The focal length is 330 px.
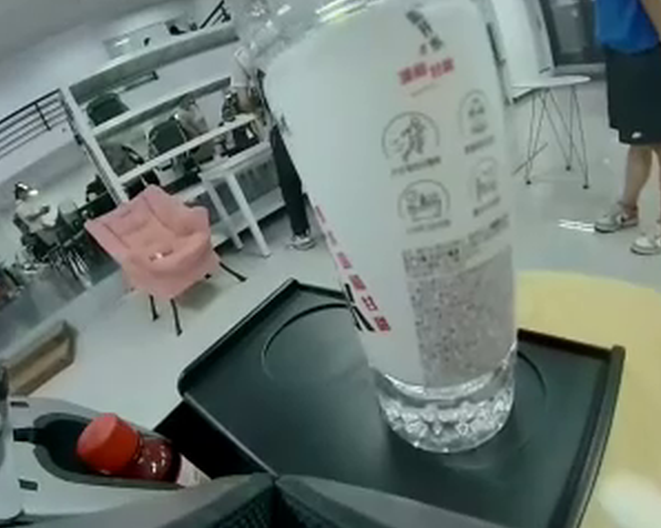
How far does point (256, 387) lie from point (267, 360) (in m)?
0.024

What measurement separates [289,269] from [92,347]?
179.3 centimetres

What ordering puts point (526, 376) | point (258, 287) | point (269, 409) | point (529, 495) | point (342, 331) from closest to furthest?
point (529, 495) < point (526, 376) < point (269, 409) < point (342, 331) < point (258, 287)

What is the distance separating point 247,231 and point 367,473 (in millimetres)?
3171

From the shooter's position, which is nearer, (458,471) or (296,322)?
(458,471)

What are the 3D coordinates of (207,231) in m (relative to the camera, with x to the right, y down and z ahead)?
(-0.786, -0.222, 2.077)

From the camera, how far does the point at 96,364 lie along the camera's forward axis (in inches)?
78.62

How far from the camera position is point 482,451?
0.428ft

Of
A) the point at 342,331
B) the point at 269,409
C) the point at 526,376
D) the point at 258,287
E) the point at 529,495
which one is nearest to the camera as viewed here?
the point at 529,495

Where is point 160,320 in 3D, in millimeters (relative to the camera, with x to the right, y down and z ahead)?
(-1244, 398, 2235)

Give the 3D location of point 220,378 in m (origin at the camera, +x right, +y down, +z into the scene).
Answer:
(-0.078, 0.082, 0.222)

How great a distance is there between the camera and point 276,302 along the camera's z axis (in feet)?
0.911

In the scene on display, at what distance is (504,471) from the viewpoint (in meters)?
0.119

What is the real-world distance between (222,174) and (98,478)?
2.481m

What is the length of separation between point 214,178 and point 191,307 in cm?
103.7

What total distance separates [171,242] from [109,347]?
960 mm

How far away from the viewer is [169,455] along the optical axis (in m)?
0.156

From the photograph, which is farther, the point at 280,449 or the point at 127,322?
the point at 127,322

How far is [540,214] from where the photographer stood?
1.841 m

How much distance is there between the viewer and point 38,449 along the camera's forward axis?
0.361ft

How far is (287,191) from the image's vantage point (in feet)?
7.347

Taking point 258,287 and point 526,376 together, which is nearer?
point 526,376

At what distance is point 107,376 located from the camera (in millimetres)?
1830
